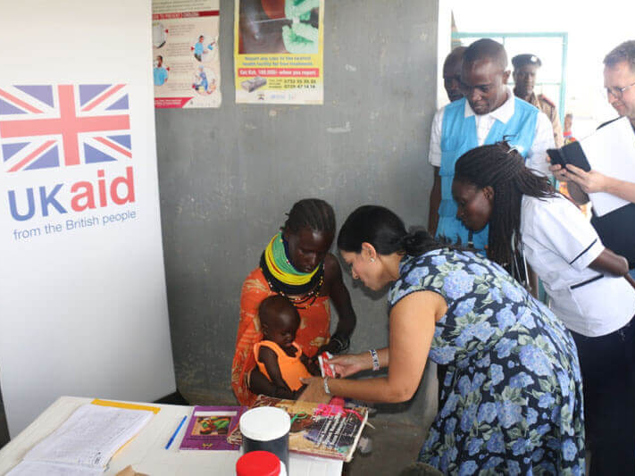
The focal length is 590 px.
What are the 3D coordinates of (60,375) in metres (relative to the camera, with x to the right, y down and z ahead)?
(-1.17, 0.63, 2.71)

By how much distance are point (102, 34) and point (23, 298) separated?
1.22 metres

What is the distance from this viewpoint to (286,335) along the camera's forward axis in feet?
7.53

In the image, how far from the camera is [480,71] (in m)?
2.44

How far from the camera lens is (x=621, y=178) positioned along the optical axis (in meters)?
2.49

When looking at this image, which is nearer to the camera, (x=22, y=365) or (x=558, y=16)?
(x=22, y=365)

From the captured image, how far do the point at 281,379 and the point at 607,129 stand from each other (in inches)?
66.2

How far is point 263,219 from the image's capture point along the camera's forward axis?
3198 millimetres

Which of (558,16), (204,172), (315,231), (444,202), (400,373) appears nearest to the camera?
(400,373)

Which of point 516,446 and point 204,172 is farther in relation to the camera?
point 204,172

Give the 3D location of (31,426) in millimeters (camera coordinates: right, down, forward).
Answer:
(-799, 527, 1658)

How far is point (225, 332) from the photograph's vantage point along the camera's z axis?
344cm

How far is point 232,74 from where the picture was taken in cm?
307

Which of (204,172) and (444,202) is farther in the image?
(204,172)

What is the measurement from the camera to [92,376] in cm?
286

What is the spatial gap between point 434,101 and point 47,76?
1.71 meters

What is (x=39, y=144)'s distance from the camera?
2.49 meters

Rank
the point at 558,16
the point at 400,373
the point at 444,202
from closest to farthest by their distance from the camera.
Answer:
the point at 400,373 < the point at 444,202 < the point at 558,16

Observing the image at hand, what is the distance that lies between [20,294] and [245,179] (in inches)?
48.4

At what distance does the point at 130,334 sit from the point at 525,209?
204 centimetres

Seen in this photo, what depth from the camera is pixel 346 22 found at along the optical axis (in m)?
2.82

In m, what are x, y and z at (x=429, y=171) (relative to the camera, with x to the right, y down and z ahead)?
(0.55, -0.33, 2.88)

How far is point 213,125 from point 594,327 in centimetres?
211
